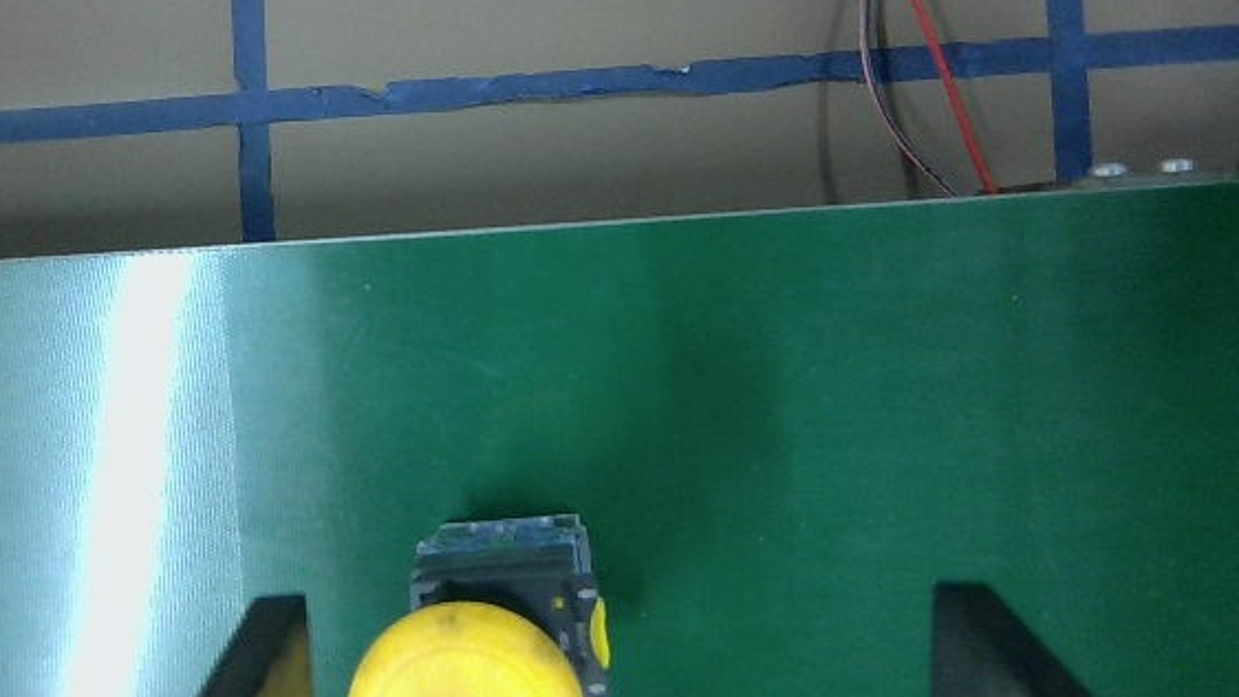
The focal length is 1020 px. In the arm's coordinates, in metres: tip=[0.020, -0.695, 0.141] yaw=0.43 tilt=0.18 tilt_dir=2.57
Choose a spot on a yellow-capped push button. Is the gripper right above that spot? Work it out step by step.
Yellow-capped push button: pixel (461, 687)
Going straight down, the gripper lands at: (624, 522)
Gap right in the image: about -0.028 m
Gap up in the image: about -0.017 m
Image right, in the arm's axes = (cos(yaw), sin(yaw)) = (cos(0.43), sin(0.43)) = (0.909, 0.417)
Image up, in the arm's axes = (-sin(yaw), cos(yaw)) = (-0.417, 0.909)
Move = gap right * image right + gap up * image up = -0.028 * (0.909, 0.417) + (-0.017) * (-0.417, 0.909) = (-0.018, -0.027) m
Target = tip + move = (0.020, -0.695) + (-0.018, -0.027) = (0.002, -0.722) m
Distance to move = sqrt((-0.018)^2 + (-0.027)^2) = 0.032 m
Lined up (within 0.02 m)? 0.032 >= 0.02, so no
